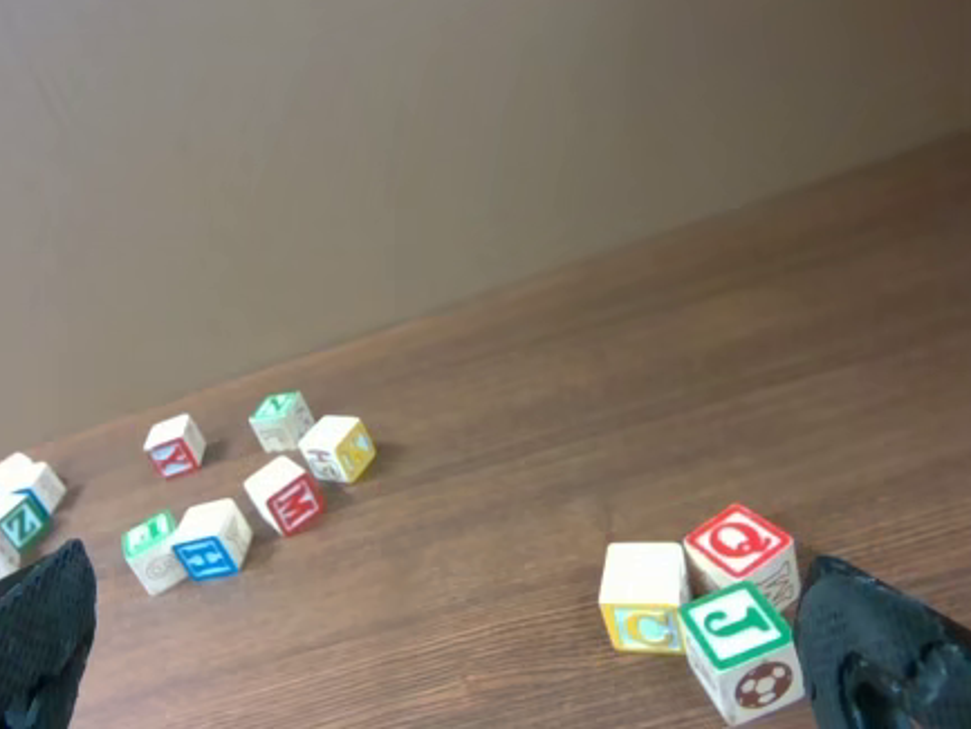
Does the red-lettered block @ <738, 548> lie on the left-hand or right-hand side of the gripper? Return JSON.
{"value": "right"}

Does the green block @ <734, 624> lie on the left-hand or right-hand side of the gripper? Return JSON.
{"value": "right"}

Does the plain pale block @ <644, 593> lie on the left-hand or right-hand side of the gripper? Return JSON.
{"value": "right"}

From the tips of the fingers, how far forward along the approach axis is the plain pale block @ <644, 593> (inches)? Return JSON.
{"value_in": 5.3}

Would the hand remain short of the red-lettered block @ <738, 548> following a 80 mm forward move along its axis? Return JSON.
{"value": true}

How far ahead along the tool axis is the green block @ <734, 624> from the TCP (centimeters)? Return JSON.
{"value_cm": 11.3}

